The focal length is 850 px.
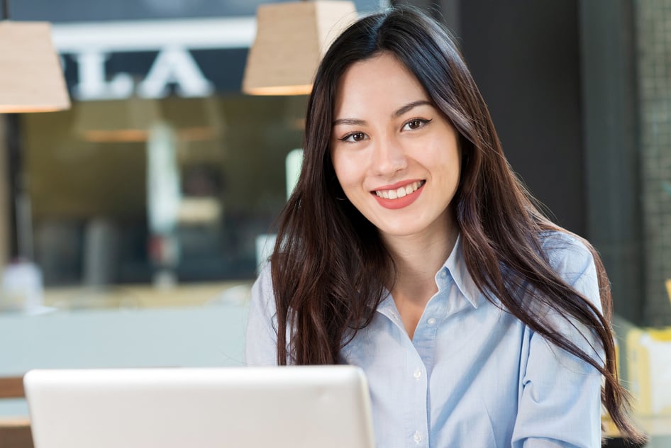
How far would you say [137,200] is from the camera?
849 centimetres

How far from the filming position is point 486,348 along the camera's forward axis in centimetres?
148

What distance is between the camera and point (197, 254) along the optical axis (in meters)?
8.30

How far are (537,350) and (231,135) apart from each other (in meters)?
7.30

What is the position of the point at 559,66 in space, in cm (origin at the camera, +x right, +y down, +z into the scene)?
(74, -52, 281)

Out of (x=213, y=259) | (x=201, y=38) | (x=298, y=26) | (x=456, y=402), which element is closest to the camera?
(x=456, y=402)

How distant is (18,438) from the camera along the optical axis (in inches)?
119

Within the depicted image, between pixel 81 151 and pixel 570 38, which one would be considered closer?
pixel 570 38

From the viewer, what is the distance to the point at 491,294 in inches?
59.6

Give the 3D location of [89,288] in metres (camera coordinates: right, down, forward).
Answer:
(-2.40, 0.63, 8.24)

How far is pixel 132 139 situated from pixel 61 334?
4804 millimetres

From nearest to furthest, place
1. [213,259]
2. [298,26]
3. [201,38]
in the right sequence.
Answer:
[298,26]
[201,38]
[213,259]

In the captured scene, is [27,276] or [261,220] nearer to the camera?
[27,276]

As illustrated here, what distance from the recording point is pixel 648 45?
7.82 ft

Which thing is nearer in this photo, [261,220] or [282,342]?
[282,342]

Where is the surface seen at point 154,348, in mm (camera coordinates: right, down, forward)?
(-853, 586, 3982)

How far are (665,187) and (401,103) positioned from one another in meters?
1.17

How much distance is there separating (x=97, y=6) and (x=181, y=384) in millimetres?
5880

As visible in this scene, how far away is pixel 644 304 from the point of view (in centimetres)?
245

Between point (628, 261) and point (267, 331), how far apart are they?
1422 mm

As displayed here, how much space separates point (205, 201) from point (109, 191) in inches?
39.0

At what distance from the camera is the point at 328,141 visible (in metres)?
1.52

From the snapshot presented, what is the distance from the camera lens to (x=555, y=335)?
1.41 meters
